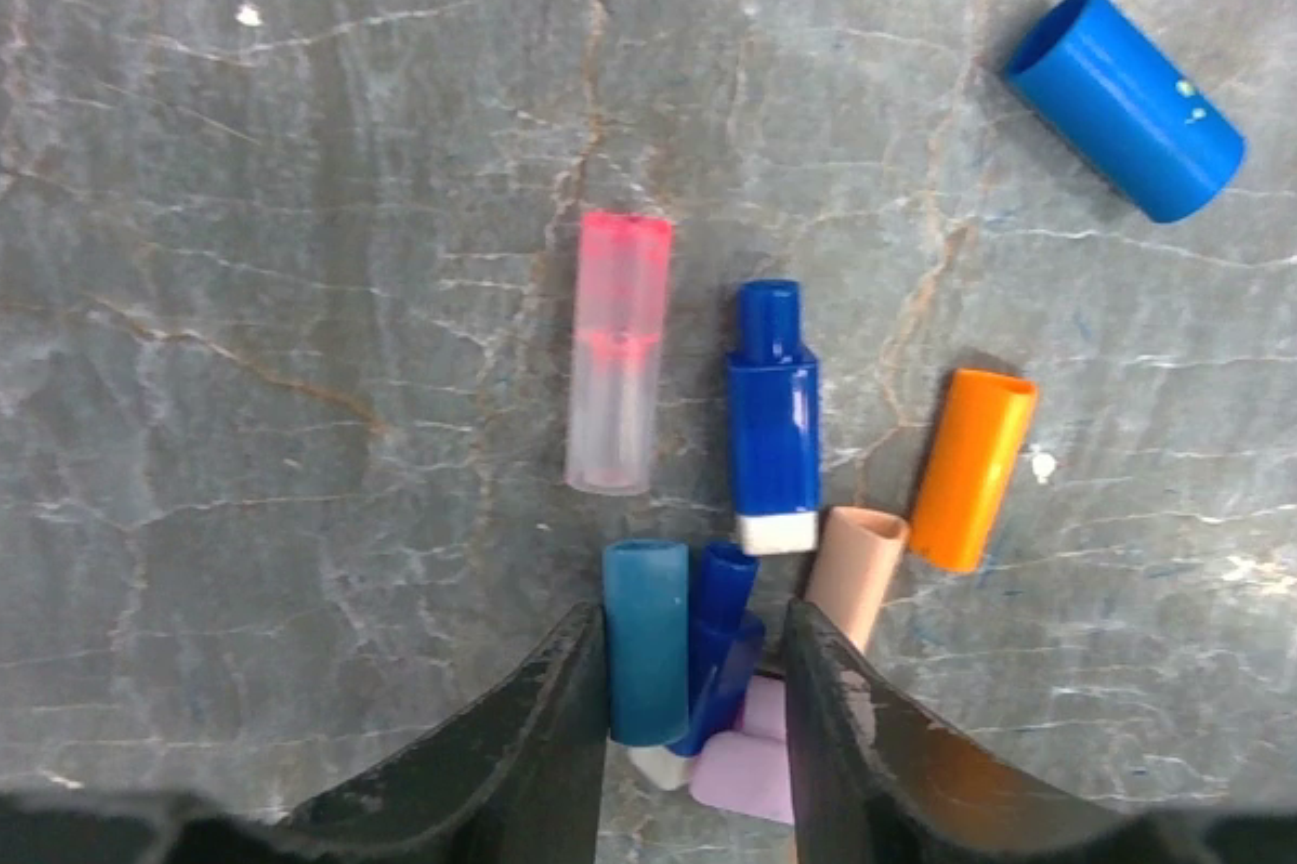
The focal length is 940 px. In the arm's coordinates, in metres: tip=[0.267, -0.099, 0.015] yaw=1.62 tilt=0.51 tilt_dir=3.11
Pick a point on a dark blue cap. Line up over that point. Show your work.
Dark blue cap: pixel (717, 657)
Going straight down, the gripper lands at: (695, 622)
Gap right in the image ≈ 0.004 m
Gap up in the image ≈ -0.003 m
Image right, in the arm's axes = (cos(yaw), sin(yaw)) = (cos(1.62), sin(1.62)) = (-0.049, 0.999)
Image up, in the arm's axes = (-sin(yaw), cos(yaw)) = (-0.999, -0.049)
Move = gap right · image right + gap up · image up = 0.004 · (-0.049, 0.999) + (-0.003) · (-0.999, -0.049) = (0.003, 0.004) m
Goal = tip + move = (0.267, -0.099) + (0.003, 0.004) = (0.270, -0.095) m
Length of the move = √(0.003² + 0.004²) = 0.005 m
Already lined up (within 0.02 m)? 0.005 < 0.02, so yes
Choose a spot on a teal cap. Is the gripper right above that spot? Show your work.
Teal cap: pixel (646, 642)
Going straight down, the gripper lands at: (695, 622)
Gap right in the image ≈ -0.008 m
Gap up in the image ≈ 0.000 m
Image right, in the arm's axes = (cos(yaw), sin(yaw)) = (cos(1.62), sin(1.62)) = (-0.049, 0.999)
Image up, in the arm's axes = (-sin(yaw), cos(yaw)) = (-0.999, -0.049)
Move = gap right · image right + gap up · image up = -0.008 · (-0.049, 0.999) + 0.000 · (-0.999, -0.049) = (0.000, -0.008) m
Goal = tip + move = (0.267, -0.099) + (0.000, -0.008) = (0.267, -0.107) m
Length of the move = √(0.000² + (-0.008)²) = 0.008 m
Lined up (within 0.02 m)? 0.008 < 0.02, so yes
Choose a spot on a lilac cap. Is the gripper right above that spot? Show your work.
Lilac cap: pixel (743, 774)
Going straight down, the gripper lands at: (695, 622)
Gap right in the image ≈ 0.007 m
Gap up in the image ≈ -0.024 m
Image right, in the arm's axes = (cos(yaw), sin(yaw)) = (cos(1.62), sin(1.62)) = (-0.049, 0.999)
Image up, in the arm's axes = (-sin(yaw), cos(yaw)) = (-0.999, -0.049)
Move = gap right · image right + gap up · image up = 0.007 · (-0.049, 0.999) + (-0.024) · (-0.999, -0.049) = (0.024, 0.008) m
Goal = tip + move = (0.267, -0.099) + (0.024, 0.008) = (0.291, -0.091) m
Length of the move = √(0.024² + 0.008²) = 0.025 m
Lined up (within 0.02 m)? 0.025 ≥ 0.02, so no
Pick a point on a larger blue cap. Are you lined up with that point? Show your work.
Larger blue cap: pixel (1124, 102)
Going straight down, the gripper lands at: (695, 622)
Gap right in the image ≈ 0.056 m
Gap up in the image ≈ 0.076 m
Image right, in the arm's axes = (cos(yaw), sin(yaw)) = (cos(1.62), sin(1.62)) = (-0.049, 0.999)
Image up, in the arm's axes = (-sin(yaw), cos(yaw)) = (-0.999, -0.049)
Move = gap right · image right + gap up · image up = 0.056 · (-0.049, 0.999) + 0.076 · (-0.999, -0.049) = (-0.079, 0.052) m
Goal = tip + move = (0.267, -0.099) + (-0.079, 0.052) = (0.188, -0.047) m
Length of the move = √((-0.079)² + 0.052²) = 0.095 m
Lined up (within 0.02 m)? 0.095 ≥ 0.02, so no
